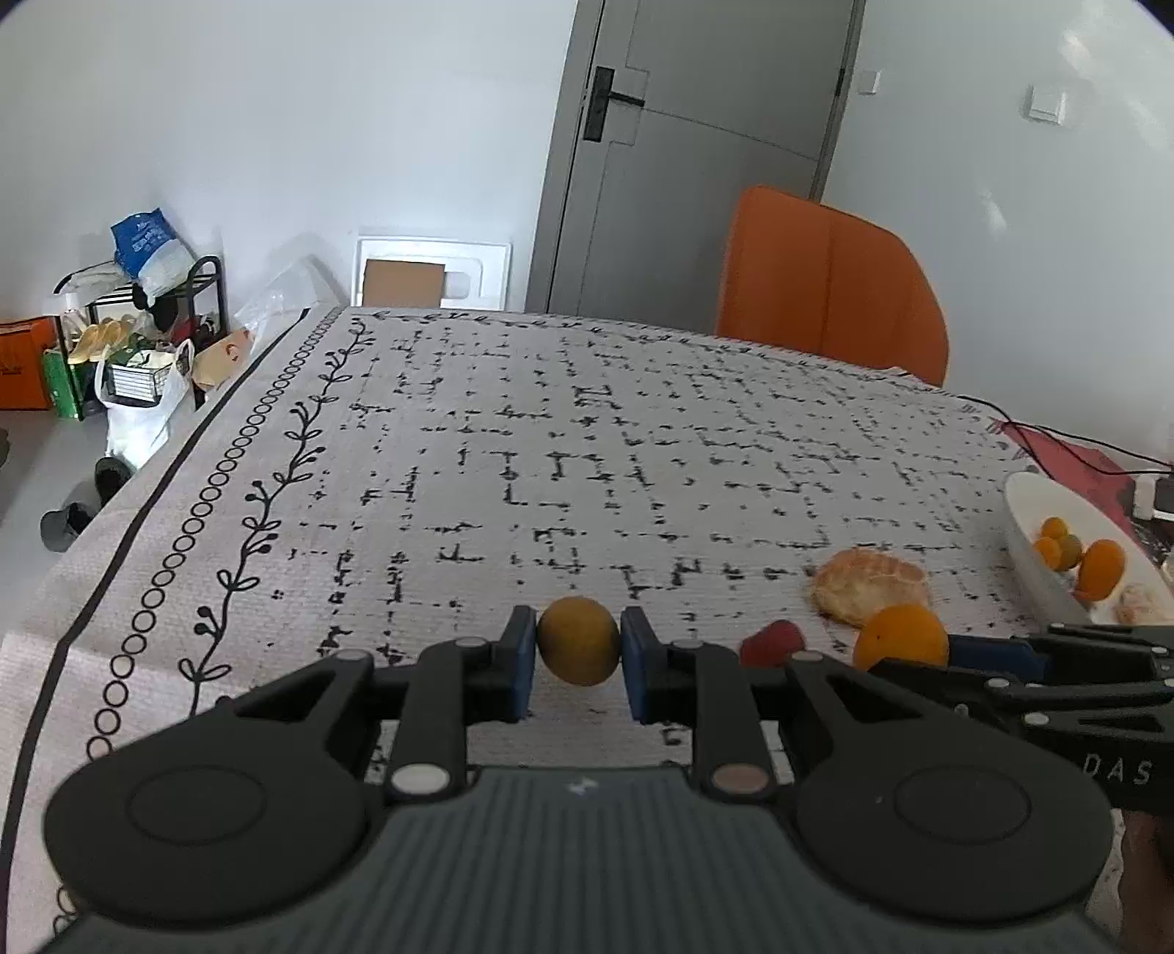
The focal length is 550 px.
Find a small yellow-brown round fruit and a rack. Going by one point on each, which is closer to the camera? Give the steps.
Small yellow-brown round fruit: pixel (578, 639), depth ~ 13.1 cm
Rack: pixel (140, 331), depth ~ 121.1 cm
Comparison: 13.1 < 121.1
Closer: small yellow-brown round fruit
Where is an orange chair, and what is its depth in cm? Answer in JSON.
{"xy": [830, 283], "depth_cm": 75.3}
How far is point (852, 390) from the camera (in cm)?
44.3
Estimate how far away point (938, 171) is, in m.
0.983
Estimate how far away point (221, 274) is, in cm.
135.2
